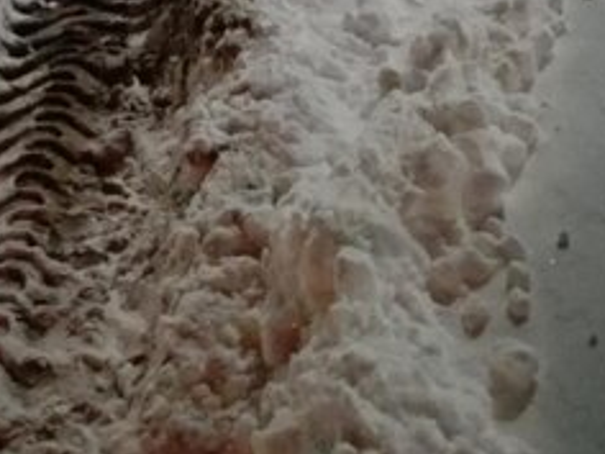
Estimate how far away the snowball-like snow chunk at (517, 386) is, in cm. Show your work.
Edge pixels: (514, 341), (514, 420)
Physical size ≈ 16.1 cm
Size in pixels = 420 - 341 = 79 px
Focal length ≈ 1160 px
Distance = focal length · physical size / size in pixels = 1160 · 16.1 / 79 = 236.4 cm
